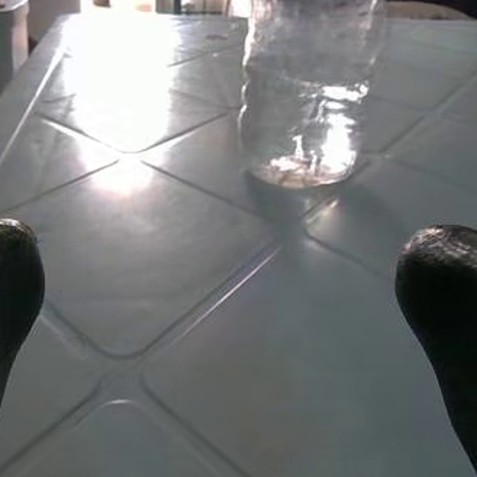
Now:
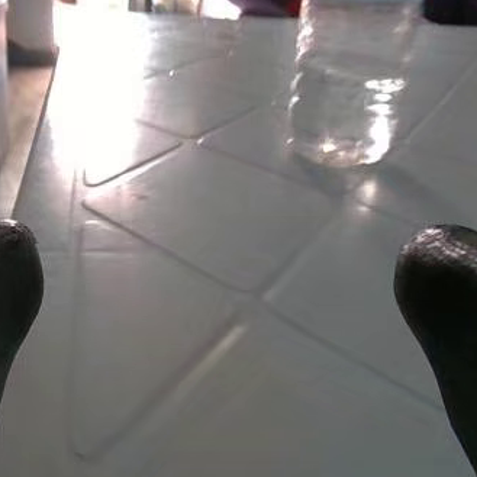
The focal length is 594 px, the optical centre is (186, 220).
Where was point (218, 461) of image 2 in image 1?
out of view
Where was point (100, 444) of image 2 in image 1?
out of view
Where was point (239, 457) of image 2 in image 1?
out of view
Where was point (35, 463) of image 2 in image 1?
out of view
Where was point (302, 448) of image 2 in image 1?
out of view
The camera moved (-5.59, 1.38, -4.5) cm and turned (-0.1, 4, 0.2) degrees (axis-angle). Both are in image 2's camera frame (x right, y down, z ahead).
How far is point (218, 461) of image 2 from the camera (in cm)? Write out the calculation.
In image 1: out of view, so can't triangulate
Estimated depth: about 16.3 cm
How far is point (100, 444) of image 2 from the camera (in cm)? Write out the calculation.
In image 1: out of view, so can't triangulate
Estimated depth: about 16.5 cm
